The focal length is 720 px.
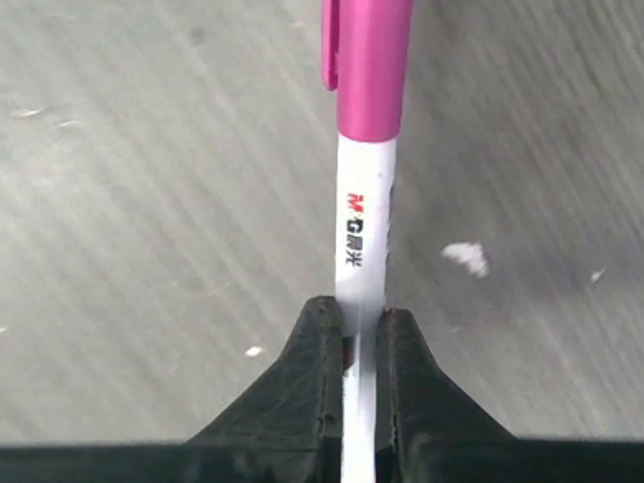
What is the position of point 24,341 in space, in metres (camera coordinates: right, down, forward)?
(-0.083, 0.028, 0.208)

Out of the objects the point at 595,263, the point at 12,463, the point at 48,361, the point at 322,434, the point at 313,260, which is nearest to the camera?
the point at 12,463

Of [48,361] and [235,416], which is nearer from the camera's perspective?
[235,416]

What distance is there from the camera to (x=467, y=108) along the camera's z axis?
0.137 metres

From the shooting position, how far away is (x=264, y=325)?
0.589ft

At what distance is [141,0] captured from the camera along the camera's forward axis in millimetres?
146

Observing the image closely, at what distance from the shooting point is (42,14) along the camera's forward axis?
15.4 centimetres

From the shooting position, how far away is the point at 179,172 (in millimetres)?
164

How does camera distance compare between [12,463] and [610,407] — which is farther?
[610,407]

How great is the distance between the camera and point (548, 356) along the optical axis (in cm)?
16.0

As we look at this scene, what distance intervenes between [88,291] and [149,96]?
2.39 inches

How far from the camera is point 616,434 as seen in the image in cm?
16.5

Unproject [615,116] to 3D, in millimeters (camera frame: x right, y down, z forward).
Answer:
(55, -23, 129)

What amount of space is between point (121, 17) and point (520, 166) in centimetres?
8.6

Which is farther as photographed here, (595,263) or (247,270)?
(247,270)

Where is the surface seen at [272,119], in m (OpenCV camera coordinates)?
(-0.010, -0.025, 0.151)

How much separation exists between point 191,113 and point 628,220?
0.307 ft

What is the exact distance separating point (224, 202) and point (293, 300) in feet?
0.094

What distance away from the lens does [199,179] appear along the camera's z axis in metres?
0.164

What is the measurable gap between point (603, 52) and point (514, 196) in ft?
0.108

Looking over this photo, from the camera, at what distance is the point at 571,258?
0.479 ft

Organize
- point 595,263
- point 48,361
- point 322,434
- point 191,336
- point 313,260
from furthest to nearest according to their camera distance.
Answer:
point 48,361
point 191,336
point 313,260
point 595,263
point 322,434

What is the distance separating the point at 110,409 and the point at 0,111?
0.295ft
